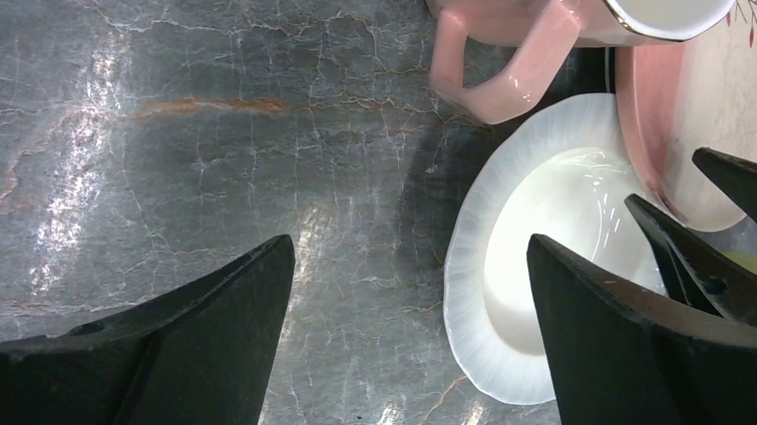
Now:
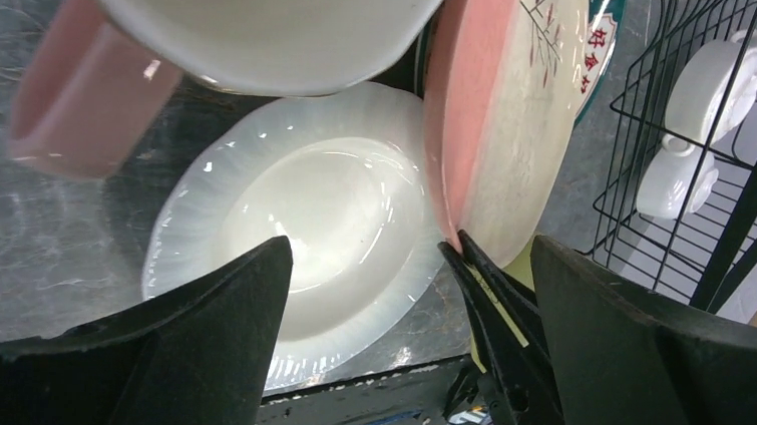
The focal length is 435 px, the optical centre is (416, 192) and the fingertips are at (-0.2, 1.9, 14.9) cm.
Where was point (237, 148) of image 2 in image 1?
[518, 148]
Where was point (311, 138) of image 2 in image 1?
[563, 144]
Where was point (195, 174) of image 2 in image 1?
[490, 167]
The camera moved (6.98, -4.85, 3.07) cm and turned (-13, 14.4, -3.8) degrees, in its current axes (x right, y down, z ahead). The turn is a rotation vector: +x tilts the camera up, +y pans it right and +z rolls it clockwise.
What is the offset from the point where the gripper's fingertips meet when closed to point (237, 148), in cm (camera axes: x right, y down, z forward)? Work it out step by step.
Same point in image 1: (518, 148)
Lens distortion: small
Corrected for the turn = (518, 148) rotated by (13, -14.4, 3.8) degrees = (415, 50)
Parallax in x = 415 − 237 = 178 px
Pixels from centre = 415 − 416 = -1 px
Depth = (focal length × move right − pixels from centre × move ahead) ÷ parallax = (435 × 6.98 − (-1) × 3.07) ÷ 178 = (3036.3 − (-3.07)) ÷ 178 = 3039.37 ÷ 178 = 17.1 cm
Right of the camera = (x − centre x) × depth ÷ focal length = (237 − 416) × 17.1 ÷ 435 = -7.0 cm
Down from the camera = (y − centre y) × depth ÷ focal length = (148 − 192) × 17.1 ÷ 435 = -1.7 cm
Offset = (right, down, depth) − fingertips = (-7.0, -1.7, 17.1) − (-0.2, 1.9, 14.9) = (-6.8, -3.6, 2.2) cm
Between the fingers? no
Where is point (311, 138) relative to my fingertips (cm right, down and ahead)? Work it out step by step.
Same point in image 1: (563, 144)
Lens distortion: small
Corrected for the turn = (563, 144) rotated by (13, -14.4, 3.8) degrees = (458, 51)
Parallax in x = 458 − 311 = 147 px
Pixels from centre = 458 − 416 = 42 px
Depth = (focal length × move right − pixels from centre × move ahead) ÷ parallax = (435 × 6.98 − 42 × 3.07) ÷ 147 = (3036.3 − 128.94) ÷ 147 = 2907.36 ÷ 147 = 19.8 cm
Right of the camera = (x − centre x) × depth ÷ focal length = (311 − 416) × 19.8 ÷ 435 = -4.8 cm
Down from the camera = (y − centre y) × depth ÷ focal length = (138 − 192) × 19.8 ÷ 435 = -2.5 cm
Offset = (right, down, depth) − fingertips = (-4.8, -2.5, 19.8) − (-0.2, 1.9, 14.9) = (-4.6, -4.4, 4.9) cm
Between the fingers? no
